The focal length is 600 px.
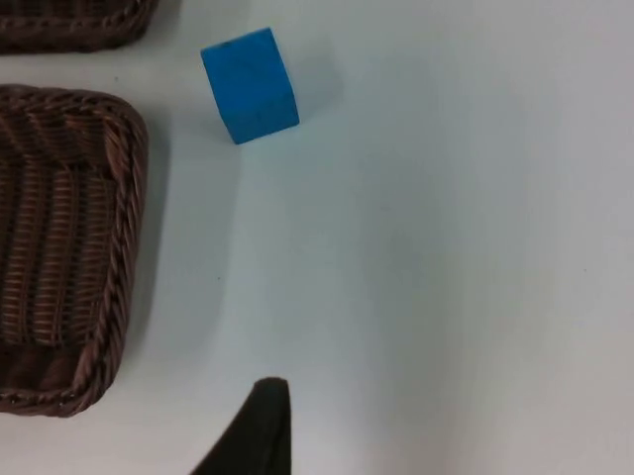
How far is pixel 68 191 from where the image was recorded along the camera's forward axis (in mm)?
414

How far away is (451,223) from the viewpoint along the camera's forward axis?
406mm

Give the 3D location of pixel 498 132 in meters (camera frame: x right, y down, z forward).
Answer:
(0.126, -0.085, 0.418)

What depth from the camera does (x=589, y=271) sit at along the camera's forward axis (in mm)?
393

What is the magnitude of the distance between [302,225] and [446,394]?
0.145 metres

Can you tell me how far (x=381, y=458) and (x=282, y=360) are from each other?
87mm

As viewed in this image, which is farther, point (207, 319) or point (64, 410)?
point (207, 319)

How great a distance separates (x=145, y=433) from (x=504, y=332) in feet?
0.785

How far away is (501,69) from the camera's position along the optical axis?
1.403 ft

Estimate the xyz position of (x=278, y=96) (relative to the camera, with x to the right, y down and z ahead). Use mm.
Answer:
(-23, -100, 381)

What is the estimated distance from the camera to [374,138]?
42.2 cm

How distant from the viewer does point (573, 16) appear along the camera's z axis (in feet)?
1.422

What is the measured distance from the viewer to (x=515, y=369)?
38.3 cm

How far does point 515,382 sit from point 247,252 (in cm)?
19.3

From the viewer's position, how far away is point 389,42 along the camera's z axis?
43.8 cm

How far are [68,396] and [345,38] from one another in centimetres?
30.2

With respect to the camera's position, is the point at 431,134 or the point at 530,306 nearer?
the point at 530,306

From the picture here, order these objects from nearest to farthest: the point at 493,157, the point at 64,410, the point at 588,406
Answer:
the point at 64,410 → the point at 588,406 → the point at 493,157

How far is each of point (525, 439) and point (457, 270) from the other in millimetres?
112

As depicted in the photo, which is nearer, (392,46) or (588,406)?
(588,406)

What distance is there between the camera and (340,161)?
420mm

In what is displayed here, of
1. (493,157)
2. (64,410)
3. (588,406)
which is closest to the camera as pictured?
(64,410)

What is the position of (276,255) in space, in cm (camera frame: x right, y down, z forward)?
(-2.6, 0.1, 40.9)
